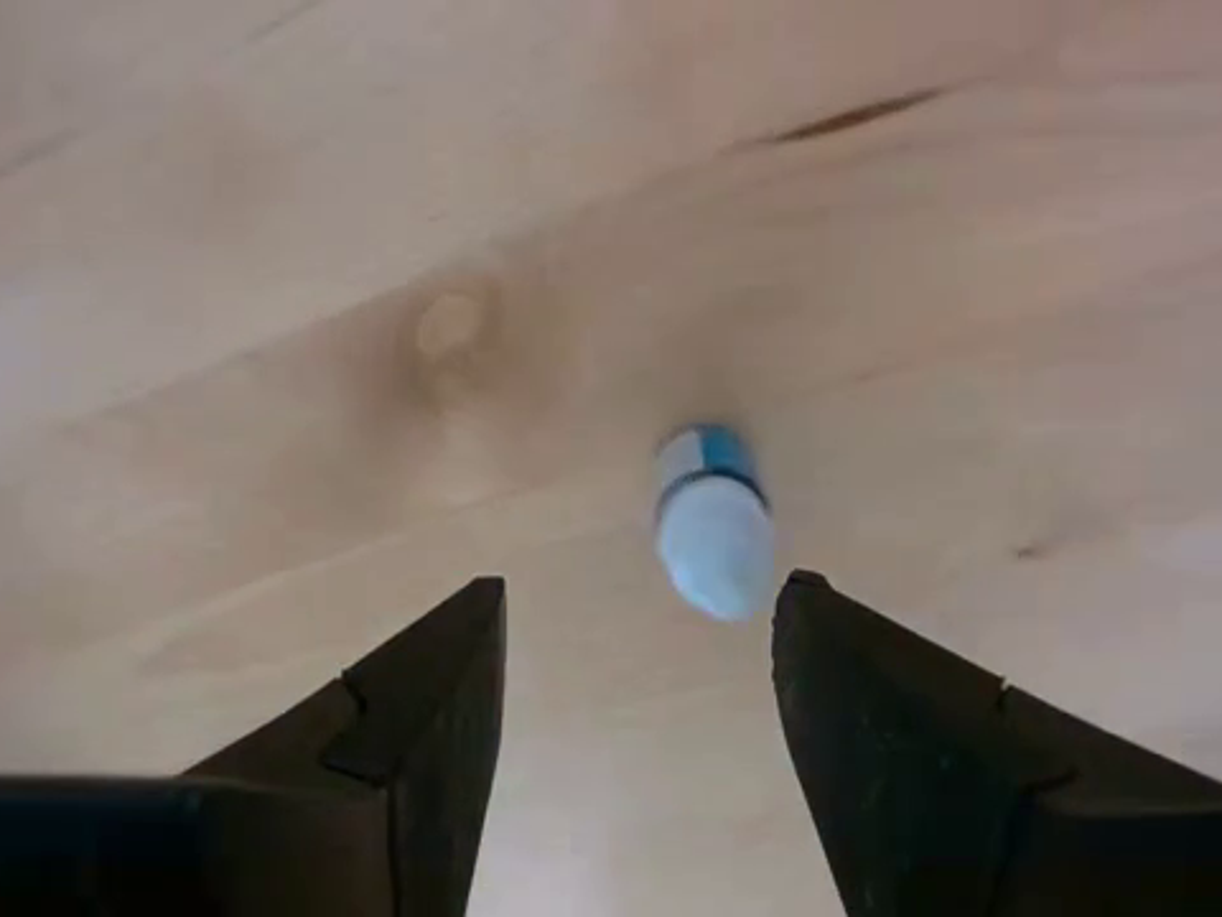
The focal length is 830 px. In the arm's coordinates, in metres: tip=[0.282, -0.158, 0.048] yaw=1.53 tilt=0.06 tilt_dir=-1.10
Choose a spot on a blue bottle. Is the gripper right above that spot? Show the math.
Blue bottle: at (711, 518)
Where the gripper would land: (604, 460)
Offset right in the image ~ 0.017 m
Offset up in the image ~ 0.003 m
Image right, in the arm's axes = (cos(yaw), sin(yaw)) = (cos(1.53), sin(1.53)) = (0.041, 0.999)
Image up, in the arm's axes = (-sin(yaw), cos(yaw)) = (-0.999, 0.041)
Move = offset right * image right + offset up * image up = 0.017 * (0.041, 0.999) + 0.003 * (-0.999, 0.041) = (-0.002, 0.017) m
New position = tip + move = (0.282, -0.158) + (-0.002, 0.017) = (0.280, -0.141) m
Distance to move = sqrt((-0.002)**2 + 0.017**2) = 0.017 m
Lined up (within 0.02 m)? 0.017 < 0.02, so yes
